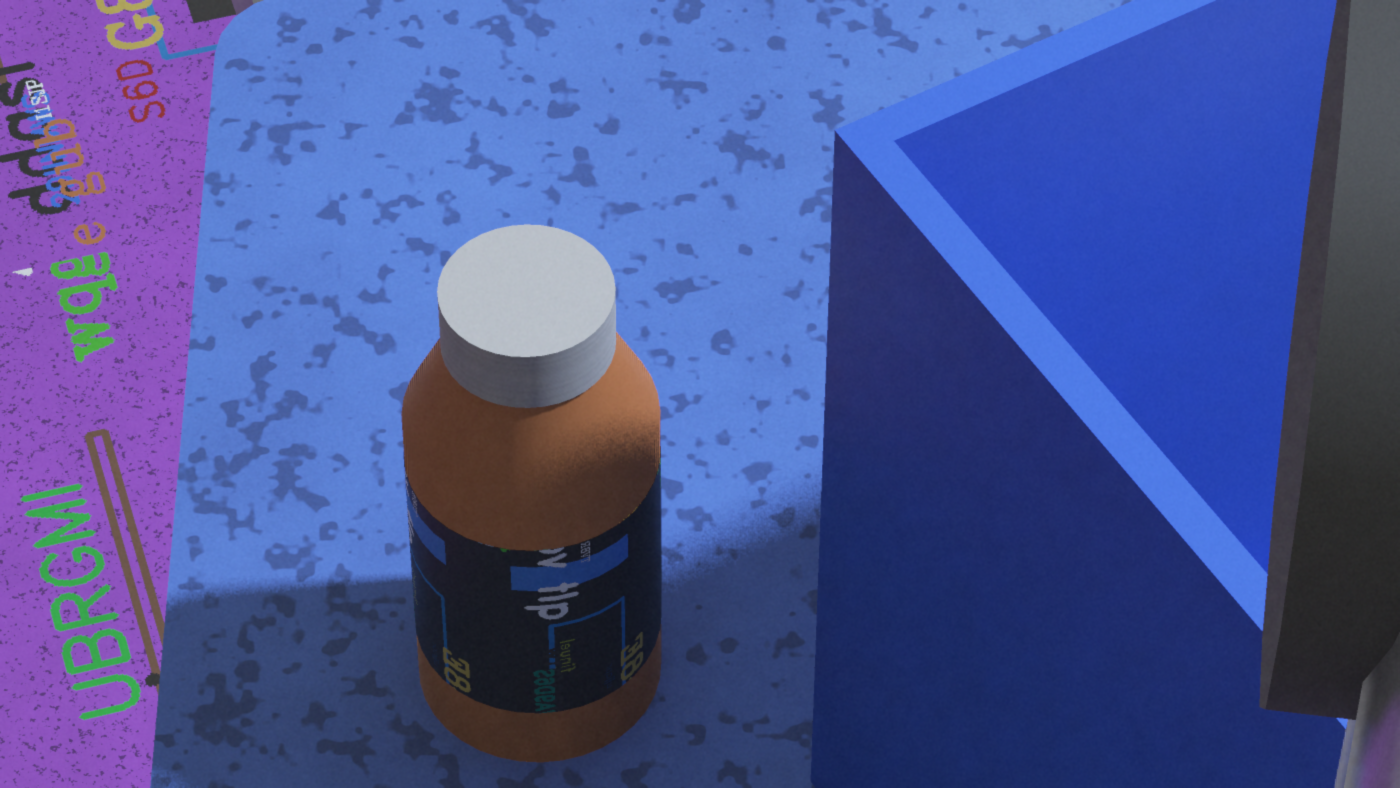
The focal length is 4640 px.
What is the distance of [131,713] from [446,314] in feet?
3.583

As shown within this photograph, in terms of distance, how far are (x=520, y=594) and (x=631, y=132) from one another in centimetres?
16.7

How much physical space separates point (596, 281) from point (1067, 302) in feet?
0.261

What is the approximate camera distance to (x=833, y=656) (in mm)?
806

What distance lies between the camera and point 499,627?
0.816 metres

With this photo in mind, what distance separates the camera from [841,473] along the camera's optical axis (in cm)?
76.8

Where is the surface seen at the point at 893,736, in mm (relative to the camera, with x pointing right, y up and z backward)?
(33, -59, -796)

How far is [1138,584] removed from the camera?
68.1cm

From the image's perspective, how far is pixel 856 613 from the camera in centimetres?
78.8

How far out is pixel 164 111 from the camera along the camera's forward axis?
206.2 cm

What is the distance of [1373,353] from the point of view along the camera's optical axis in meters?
0.342

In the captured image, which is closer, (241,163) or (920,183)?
(920,183)

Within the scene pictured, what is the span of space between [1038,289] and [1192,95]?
41 millimetres

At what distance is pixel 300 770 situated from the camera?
844 mm

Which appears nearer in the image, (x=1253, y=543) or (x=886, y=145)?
(x=886, y=145)

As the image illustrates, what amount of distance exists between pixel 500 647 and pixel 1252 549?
143 millimetres

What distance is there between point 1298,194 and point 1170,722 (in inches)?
5.05

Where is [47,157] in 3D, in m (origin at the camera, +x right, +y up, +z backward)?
(-0.287, 0.104, -2.043)

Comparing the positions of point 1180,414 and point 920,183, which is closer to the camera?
point 920,183

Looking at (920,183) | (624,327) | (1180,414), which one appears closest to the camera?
(920,183)

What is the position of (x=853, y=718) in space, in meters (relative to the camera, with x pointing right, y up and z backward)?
(0.027, -0.057, -0.810)

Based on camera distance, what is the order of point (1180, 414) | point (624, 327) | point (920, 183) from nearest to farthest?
point (920, 183) → point (1180, 414) → point (624, 327)

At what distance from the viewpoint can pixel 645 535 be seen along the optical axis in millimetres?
814
